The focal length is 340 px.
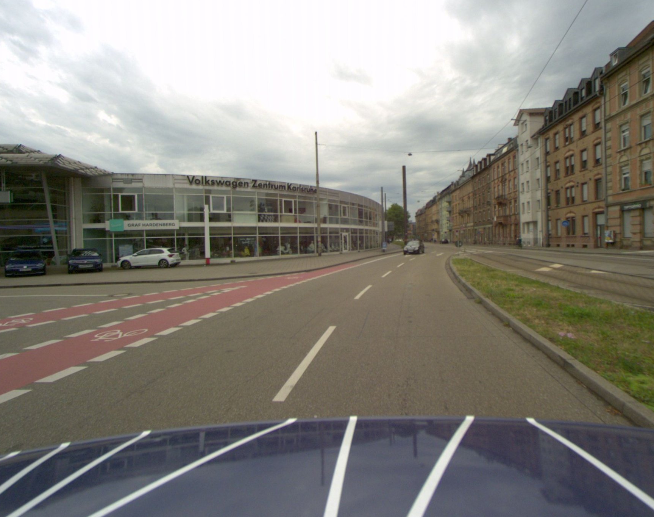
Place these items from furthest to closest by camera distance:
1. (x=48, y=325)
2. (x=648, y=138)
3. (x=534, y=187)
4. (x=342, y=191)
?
(x=534, y=187) → (x=342, y=191) → (x=648, y=138) → (x=48, y=325)

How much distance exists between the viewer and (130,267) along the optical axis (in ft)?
83.7

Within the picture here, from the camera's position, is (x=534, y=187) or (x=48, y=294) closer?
(x=48, y=294)

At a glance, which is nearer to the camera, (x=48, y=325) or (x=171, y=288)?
(x=48, y=325)

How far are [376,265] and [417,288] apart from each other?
12324 mm

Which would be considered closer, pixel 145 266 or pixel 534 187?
pixel 145 266

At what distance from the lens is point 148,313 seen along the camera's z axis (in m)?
9.90

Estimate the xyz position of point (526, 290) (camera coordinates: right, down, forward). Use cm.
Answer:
(557, 88, 924)

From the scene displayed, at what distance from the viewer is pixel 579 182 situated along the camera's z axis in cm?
3308

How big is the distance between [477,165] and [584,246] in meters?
42.7

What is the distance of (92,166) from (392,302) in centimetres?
2524

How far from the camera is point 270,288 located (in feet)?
45.1

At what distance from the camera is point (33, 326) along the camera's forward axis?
8.96m

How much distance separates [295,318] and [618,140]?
33959mm

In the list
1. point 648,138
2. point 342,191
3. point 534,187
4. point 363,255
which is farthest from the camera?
point 534,187

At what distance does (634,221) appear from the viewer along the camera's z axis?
25.9 m

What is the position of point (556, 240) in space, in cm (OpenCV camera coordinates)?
(2712, -216, 3852)

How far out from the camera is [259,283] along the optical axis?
52.8 ft

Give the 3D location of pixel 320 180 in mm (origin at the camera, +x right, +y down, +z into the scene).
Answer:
(-578, -7768, 34392)

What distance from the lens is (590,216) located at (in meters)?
31.7

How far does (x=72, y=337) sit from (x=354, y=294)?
23.1 ft

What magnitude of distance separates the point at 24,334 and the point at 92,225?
75.6 ft

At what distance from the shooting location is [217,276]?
65.7 feet
